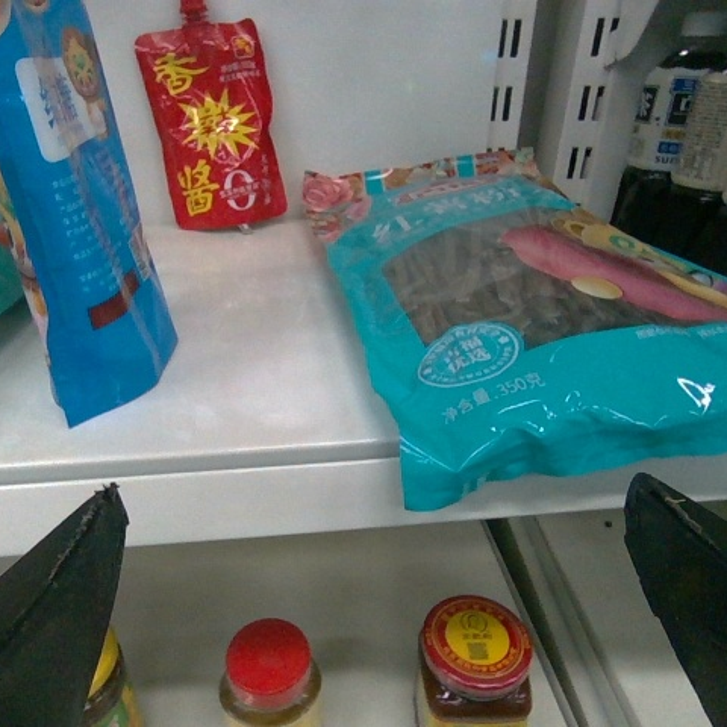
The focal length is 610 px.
- What's the horizontal offset of the blue bag at (67, 197) from the tool tip in this view?
- Left: 9.9 cm
- Distance of the teal snack bag at (546, 333) from the gripper fingertips?
- 17.3 cm
- how far the red pouch from gripper fingers
- 44.5 cm
- What's the image-vertical offset of the blue bag at (67, 197) from the gripper's line in the wrist camera?
- Up: 1.6 cm
- How far ahead of your fingertips is the blue bag at (67, 197), counting only the way the gripper faces?
- 15.0 cm
